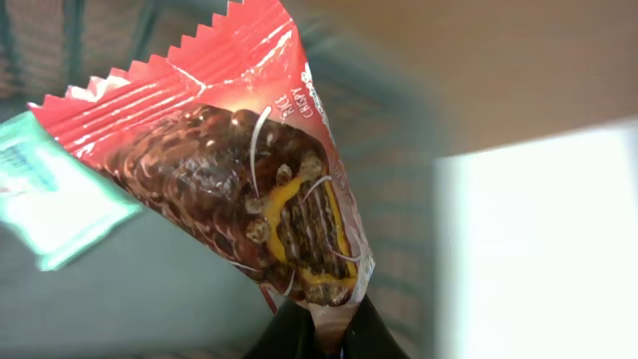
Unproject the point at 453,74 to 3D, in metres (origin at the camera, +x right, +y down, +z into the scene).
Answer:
(0.167, -0.134, 0.409)

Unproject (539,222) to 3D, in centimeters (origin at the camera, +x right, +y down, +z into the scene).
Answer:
(35.8, 7.0, 52.6)

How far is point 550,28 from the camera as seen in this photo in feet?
1.072

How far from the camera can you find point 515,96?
1.374 feet

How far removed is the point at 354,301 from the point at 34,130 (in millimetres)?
338

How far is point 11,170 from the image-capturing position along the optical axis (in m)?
0.267

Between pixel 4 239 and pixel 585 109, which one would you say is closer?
pixel 4 239

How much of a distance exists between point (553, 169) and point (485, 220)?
13.9 centimetres

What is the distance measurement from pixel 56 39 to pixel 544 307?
2.338 feet

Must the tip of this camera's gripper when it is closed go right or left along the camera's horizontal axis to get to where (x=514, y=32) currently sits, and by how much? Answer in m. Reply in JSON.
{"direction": "right", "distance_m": 0.205}

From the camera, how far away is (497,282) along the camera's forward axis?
550 mm

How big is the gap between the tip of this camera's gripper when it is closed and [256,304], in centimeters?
33.3

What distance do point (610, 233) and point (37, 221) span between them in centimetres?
68.6

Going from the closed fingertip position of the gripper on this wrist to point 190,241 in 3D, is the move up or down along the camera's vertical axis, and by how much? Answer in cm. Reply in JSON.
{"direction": "down", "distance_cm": 3.6}

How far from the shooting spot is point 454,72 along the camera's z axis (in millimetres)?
405

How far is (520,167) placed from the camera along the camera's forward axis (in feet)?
1.858

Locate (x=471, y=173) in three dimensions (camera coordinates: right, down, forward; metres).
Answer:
(0.287, -0.013, 0.621)

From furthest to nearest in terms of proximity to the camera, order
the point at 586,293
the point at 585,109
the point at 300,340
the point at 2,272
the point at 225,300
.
the point at 586,293 → the point at 585,109 → the point at 225,300 → the point at 2,272 → the point at 300,340

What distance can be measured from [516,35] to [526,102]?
12.4cm

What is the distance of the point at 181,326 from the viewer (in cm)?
34.5

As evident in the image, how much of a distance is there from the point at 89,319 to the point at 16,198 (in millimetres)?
126

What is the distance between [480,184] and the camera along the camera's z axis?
61.0 cm

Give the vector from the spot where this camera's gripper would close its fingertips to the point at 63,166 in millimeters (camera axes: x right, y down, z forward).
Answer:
(-231, -46, 193)

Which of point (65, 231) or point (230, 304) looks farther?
point (230, 304)

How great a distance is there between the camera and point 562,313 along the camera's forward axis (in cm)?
47.4

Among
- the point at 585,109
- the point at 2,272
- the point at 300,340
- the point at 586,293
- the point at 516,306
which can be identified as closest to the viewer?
the point at 300,340

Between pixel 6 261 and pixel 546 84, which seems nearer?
pixel 6 261
